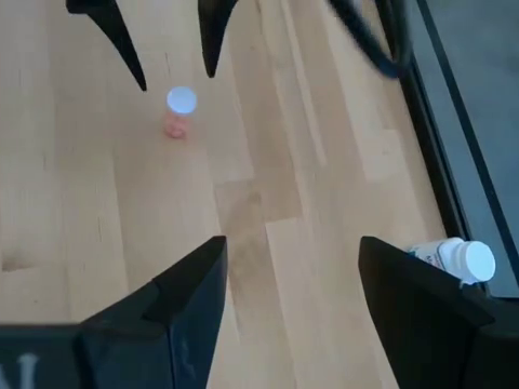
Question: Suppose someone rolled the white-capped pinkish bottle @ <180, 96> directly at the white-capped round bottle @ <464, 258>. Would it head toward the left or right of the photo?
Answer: right

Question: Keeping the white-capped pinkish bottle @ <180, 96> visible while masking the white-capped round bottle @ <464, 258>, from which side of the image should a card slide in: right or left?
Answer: right

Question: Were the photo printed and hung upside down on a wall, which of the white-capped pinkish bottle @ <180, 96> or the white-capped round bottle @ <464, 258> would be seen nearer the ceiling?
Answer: the white-capped round bottle

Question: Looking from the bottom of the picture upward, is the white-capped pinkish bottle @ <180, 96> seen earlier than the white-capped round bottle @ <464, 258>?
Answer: no

